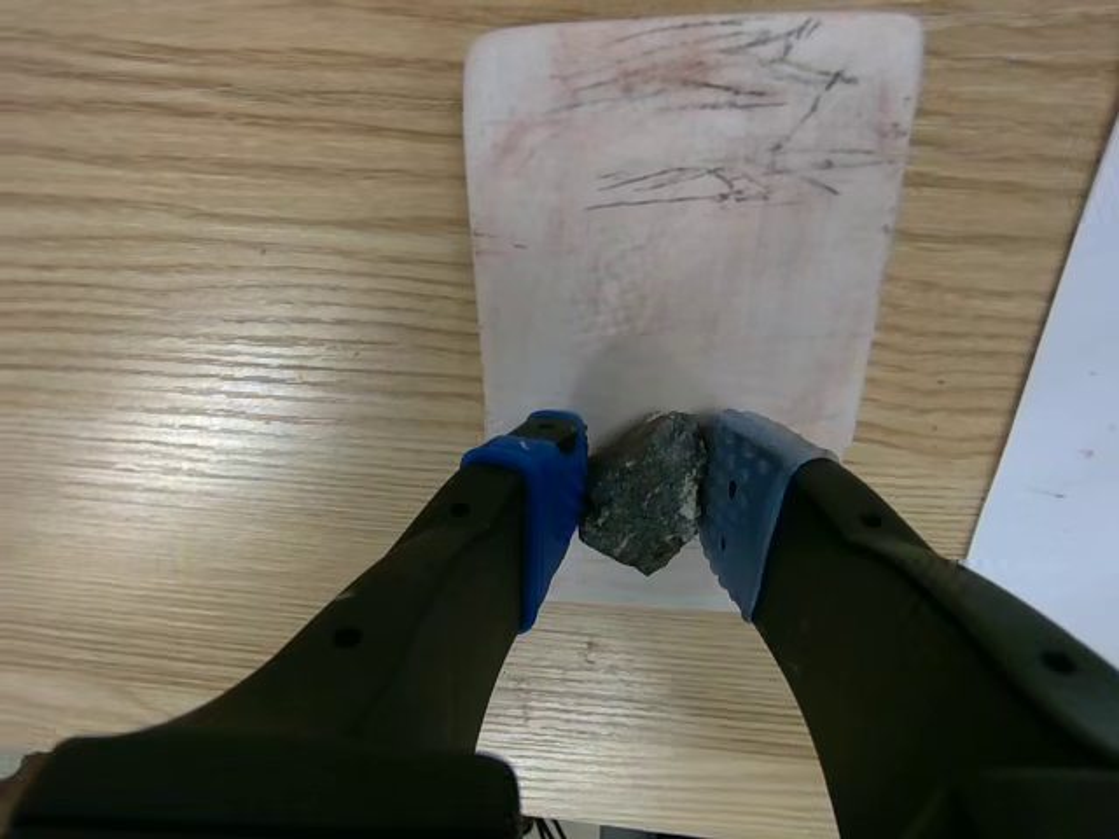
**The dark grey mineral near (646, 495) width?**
The dark grey mineral near (646, 495): about 2.0 centimeters.

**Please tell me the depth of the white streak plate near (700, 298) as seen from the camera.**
It's 10.3 centimeters away.

